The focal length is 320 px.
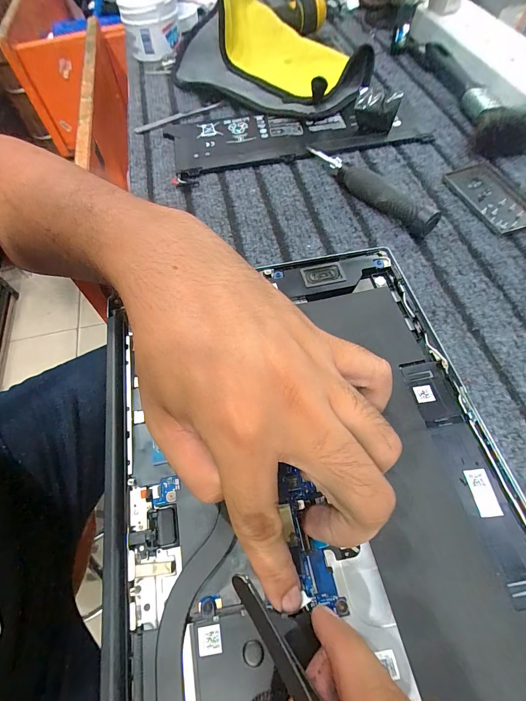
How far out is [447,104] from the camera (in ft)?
1.192

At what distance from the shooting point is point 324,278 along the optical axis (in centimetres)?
23.5

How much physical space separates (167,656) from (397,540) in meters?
0.118

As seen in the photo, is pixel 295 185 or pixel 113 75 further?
pixel 113 75

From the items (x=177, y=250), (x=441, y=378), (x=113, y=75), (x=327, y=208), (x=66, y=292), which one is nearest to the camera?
(x=177, y=250)

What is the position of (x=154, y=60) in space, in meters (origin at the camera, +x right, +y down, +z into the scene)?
(-0.151, -0.394, 0.444)

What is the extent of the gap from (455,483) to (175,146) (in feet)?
1.254

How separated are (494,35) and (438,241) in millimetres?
389

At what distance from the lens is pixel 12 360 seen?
3.677ft

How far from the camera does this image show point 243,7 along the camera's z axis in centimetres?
40.4

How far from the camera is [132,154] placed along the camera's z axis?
34.4 cm

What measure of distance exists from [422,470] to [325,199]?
9.37 inches

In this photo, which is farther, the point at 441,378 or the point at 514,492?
the point at 441,378

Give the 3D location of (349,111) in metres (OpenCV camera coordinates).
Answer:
(0.088, -0.248, 0.354)

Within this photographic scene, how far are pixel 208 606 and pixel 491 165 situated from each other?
1.323 feet

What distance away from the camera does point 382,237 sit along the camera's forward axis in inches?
10.83

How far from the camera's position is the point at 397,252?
26.7 centimetres

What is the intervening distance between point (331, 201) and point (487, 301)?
5.94 inches

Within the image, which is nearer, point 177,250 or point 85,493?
point 177,250

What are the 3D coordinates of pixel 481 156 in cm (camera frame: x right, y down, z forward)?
(19.6, -17.5, 31.4)

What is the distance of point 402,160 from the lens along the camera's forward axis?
0.323 metres

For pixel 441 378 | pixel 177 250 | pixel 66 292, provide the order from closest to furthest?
pixel 177 250 < pixel 441 378 < pixel 66 292

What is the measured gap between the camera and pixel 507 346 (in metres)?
0.222
